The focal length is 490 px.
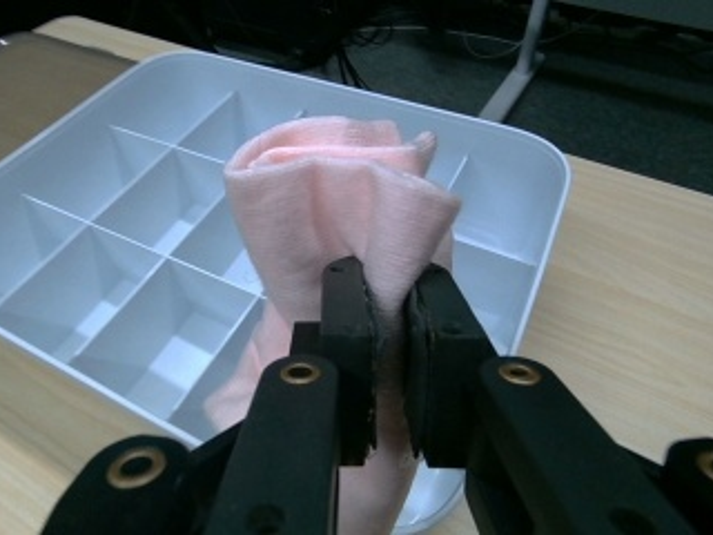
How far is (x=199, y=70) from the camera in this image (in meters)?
0.371

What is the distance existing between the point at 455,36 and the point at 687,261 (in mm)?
1666

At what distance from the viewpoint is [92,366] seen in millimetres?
235

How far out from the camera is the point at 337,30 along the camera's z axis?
1572 millimetres

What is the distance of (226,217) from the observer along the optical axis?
30.8 cm

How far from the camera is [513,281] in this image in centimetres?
27.4

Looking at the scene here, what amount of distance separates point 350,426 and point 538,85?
1700mm

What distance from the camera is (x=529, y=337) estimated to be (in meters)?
0.301

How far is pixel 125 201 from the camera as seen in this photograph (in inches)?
11.94

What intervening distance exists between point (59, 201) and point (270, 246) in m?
0.293

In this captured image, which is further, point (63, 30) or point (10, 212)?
point (63, 30)

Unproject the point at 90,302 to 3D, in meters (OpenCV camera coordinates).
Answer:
(-0.168, 0.022, 0.300)

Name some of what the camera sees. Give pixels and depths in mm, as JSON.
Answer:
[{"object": "pink cloth", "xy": [344, 206], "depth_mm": 95}]

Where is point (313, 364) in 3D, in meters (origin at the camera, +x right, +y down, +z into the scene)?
(-0.006, 0.014, 0.071)

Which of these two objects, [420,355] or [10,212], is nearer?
[420,355]

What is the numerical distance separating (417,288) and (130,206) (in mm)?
271

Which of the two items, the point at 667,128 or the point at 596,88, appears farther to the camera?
the point at 596,88

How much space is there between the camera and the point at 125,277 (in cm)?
31.7
